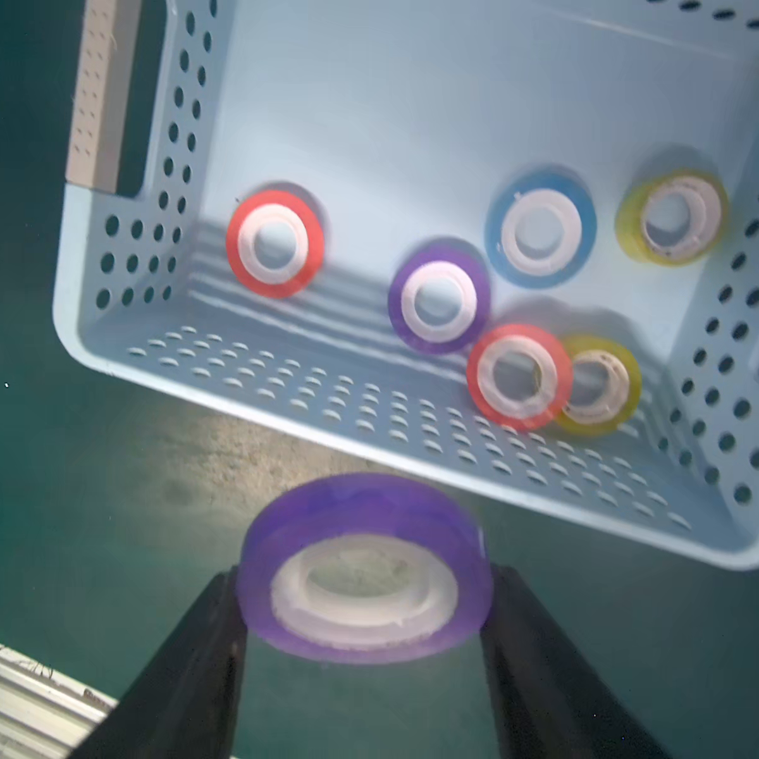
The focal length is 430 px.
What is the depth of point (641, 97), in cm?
21.0
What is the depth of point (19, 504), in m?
0.284
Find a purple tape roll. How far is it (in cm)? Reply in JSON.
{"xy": [384, 515], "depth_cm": 7.4}
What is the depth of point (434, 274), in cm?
23.0
